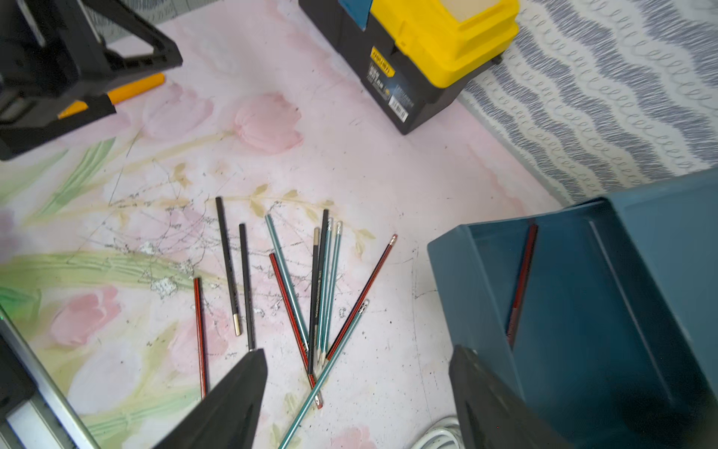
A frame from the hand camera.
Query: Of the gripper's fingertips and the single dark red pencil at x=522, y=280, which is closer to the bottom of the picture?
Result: the gripper's fingertips
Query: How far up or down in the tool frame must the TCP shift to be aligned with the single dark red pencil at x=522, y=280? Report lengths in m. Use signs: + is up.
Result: -0.069
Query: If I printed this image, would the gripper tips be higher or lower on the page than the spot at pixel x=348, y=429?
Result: higher
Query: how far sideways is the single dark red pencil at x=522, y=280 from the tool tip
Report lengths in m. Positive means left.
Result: -0.159
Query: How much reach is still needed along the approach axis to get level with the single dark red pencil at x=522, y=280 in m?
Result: 0.130
